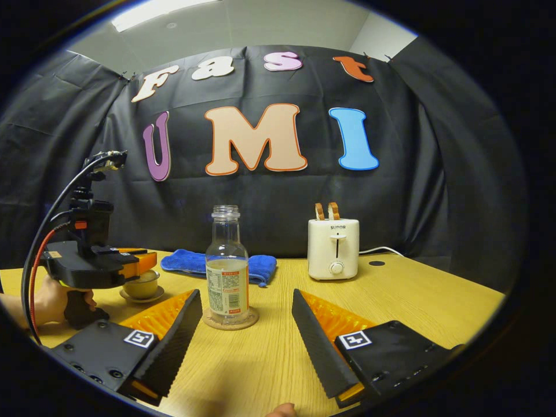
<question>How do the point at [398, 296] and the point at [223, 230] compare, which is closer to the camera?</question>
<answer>The point at [223, 230]</answer>
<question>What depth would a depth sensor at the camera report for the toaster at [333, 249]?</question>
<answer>45.4 centimetres</answer>
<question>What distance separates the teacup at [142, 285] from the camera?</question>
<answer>24.3 centimetres</answer>
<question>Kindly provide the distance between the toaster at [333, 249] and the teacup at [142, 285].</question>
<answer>44.2 centimetres</answer>
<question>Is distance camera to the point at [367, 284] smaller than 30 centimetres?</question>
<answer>No</answer>
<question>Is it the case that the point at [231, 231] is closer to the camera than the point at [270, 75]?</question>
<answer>Yes</answer>
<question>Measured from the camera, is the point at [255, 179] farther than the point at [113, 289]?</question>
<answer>Yes</answer>
